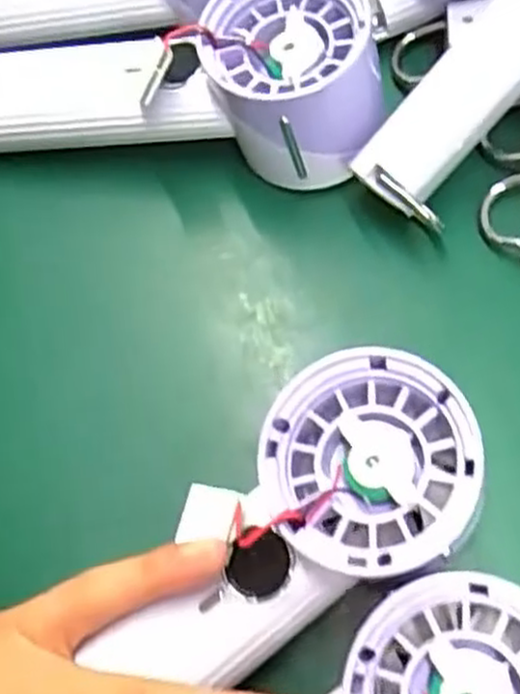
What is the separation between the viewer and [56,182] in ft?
1.081

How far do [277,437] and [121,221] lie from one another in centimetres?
14.5

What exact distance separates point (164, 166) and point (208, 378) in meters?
0.092

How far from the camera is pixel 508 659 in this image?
0.200m

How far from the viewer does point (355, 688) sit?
199mm

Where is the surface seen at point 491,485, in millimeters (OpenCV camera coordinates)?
(94, 56, 303)

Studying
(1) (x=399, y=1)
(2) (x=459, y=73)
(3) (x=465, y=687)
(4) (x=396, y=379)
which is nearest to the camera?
(3) (x=465, y=687)

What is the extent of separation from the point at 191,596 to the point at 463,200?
0.589 feet

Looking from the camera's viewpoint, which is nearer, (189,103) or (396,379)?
(396,379)

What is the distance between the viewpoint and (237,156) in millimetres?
309

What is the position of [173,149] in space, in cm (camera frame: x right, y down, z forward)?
(-3.5, -8.1, 31.1)

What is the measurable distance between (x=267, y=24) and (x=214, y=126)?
4.3 cm

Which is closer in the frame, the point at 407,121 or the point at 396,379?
the point at 396,379

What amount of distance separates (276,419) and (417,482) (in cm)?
4.5

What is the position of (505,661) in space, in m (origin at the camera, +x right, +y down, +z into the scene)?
(0.066, 0.084, 0.201)

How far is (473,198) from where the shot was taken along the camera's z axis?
0.975 feet

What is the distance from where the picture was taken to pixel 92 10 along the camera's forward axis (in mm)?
313

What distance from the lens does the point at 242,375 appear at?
0.287m

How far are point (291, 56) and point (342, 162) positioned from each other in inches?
1.76

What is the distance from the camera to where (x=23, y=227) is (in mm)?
333

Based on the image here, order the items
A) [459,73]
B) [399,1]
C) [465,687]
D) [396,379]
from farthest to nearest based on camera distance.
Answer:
1. [399,1]
2. [459,73]
3. [396,379]
4. [465,687]

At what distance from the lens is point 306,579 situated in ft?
0.736
